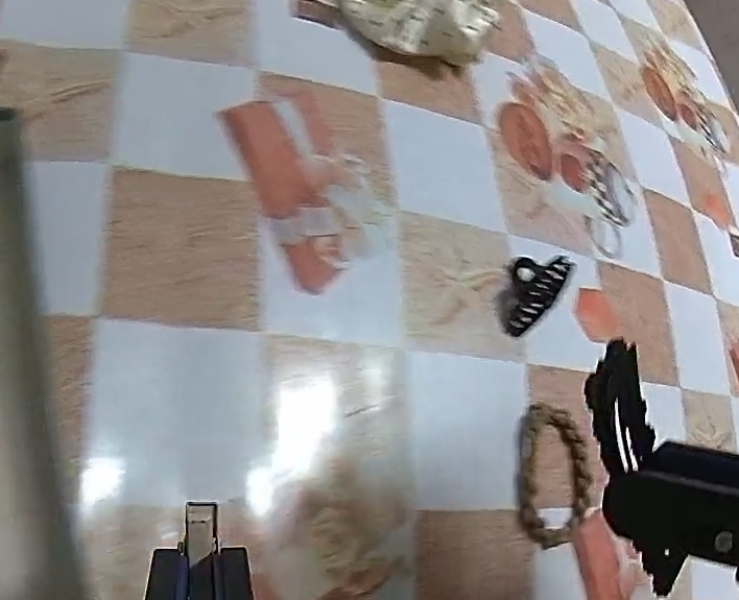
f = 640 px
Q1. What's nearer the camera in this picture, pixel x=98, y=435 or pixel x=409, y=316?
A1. Pixel x=98, y=435

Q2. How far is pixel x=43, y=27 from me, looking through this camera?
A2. Approx. 254 millimetres

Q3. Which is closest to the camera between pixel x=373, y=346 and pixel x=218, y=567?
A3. Pixel x=218, y=567

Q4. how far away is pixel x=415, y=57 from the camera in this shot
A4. Approx. 349 millimetres

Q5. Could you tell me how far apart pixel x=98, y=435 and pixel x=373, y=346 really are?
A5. Approx. 115 millimetres

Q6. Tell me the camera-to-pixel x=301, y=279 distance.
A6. Approx. 262 millimetres

